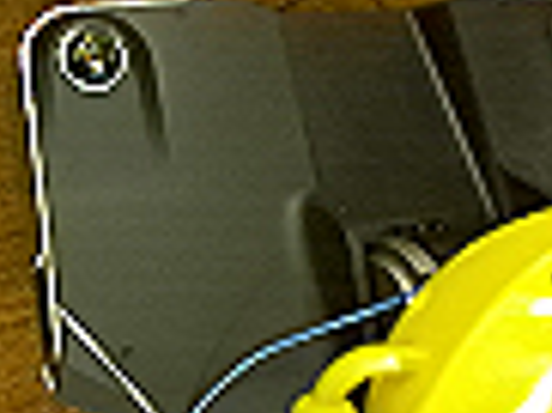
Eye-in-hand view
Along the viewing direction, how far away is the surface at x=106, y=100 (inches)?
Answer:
16.9 inches
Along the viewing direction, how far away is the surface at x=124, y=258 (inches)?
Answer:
15.8 inches
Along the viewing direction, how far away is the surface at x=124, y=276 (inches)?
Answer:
15.6 inches
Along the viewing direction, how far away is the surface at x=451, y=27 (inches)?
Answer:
22.8 inches
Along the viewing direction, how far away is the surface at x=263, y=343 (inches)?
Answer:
16.2 inches
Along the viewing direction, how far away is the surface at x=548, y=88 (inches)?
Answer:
23.4 inches
